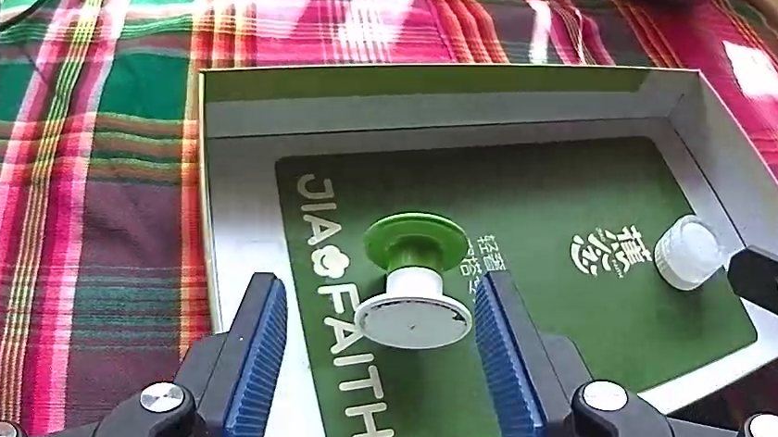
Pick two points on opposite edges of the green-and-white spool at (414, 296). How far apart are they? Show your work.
Actual size ≈ 4.2 cm
Edge pixels: (414, 212), (414, 349)
Size in pixels = 349 − 212 = 137 px
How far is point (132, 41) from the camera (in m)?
0.246
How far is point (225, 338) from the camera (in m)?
0.094
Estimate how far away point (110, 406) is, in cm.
14.2
